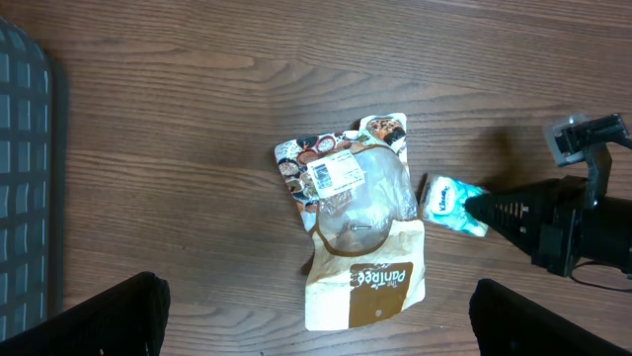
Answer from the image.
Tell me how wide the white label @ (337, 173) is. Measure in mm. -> approximately 47 millimetres
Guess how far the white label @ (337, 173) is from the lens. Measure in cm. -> approximately 31.7 centimetres
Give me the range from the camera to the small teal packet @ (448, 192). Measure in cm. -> approximately 33.3 centimetres
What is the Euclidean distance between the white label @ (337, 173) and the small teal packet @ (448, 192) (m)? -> approximately 0.120 metres
